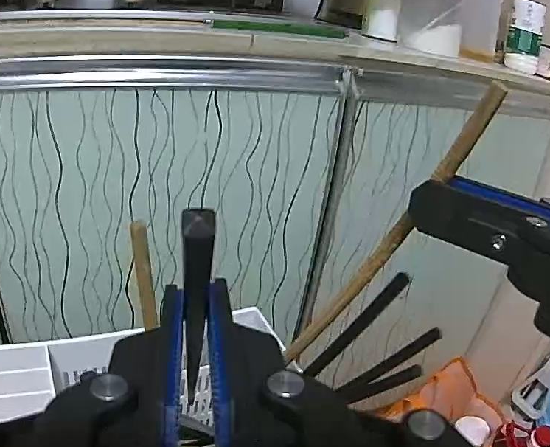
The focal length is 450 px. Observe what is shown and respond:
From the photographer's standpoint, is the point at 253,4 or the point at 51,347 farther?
the point at 253,4

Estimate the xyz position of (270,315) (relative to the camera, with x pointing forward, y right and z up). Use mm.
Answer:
(676, -5, -138)

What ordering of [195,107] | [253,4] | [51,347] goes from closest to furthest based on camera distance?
1. [51,347]
2. [195,107]
3. [253,4]

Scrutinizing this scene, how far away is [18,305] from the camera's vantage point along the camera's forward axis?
0.547 m

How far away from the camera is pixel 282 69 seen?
497mm

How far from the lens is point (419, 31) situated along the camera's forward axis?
23.30 inches

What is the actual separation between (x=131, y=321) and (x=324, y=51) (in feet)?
1.456

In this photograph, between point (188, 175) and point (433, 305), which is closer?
point (188, 175)

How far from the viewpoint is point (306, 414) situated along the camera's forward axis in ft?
0.238

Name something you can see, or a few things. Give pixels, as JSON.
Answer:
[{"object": "black chopstick", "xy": [193, 262]}]

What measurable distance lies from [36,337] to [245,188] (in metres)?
0.375

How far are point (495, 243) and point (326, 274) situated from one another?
525mm

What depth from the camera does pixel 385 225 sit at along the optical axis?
636 millimetres

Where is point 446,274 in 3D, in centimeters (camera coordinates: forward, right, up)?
(73.8, 29.6, -8.8)

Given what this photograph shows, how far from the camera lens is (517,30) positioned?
63.6cm

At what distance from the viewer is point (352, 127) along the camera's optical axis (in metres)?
0.542

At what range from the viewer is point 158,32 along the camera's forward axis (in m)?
0.439
